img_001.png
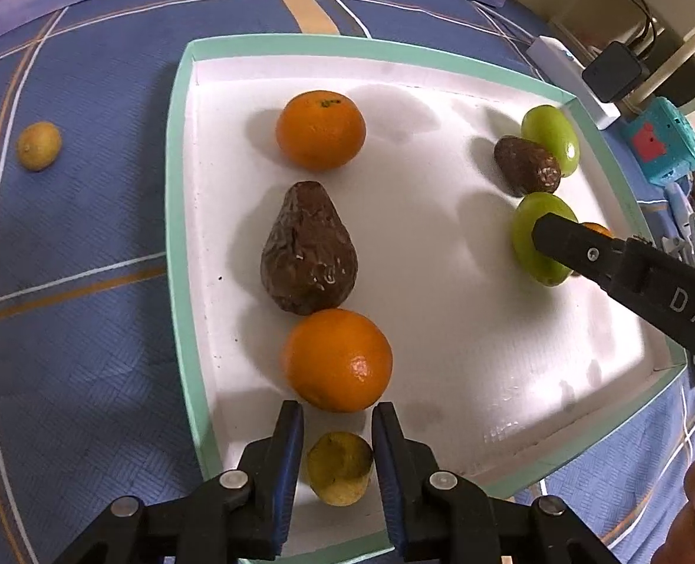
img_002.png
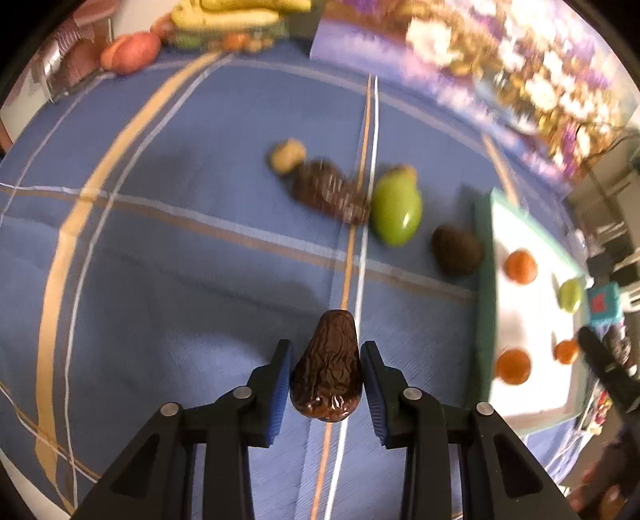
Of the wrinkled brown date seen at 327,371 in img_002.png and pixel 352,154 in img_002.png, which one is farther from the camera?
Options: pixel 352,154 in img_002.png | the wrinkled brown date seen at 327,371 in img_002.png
pixel 352,154 in img_002.png
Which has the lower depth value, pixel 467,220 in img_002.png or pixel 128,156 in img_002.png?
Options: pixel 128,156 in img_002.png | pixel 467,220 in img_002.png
pixel 128,156 in img_002.png
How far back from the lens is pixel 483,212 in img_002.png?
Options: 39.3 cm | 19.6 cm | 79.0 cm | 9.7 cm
19.6 cm
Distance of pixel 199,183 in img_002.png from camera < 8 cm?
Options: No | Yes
No
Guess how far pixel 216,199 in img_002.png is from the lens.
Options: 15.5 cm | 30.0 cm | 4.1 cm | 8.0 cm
15.5 cm
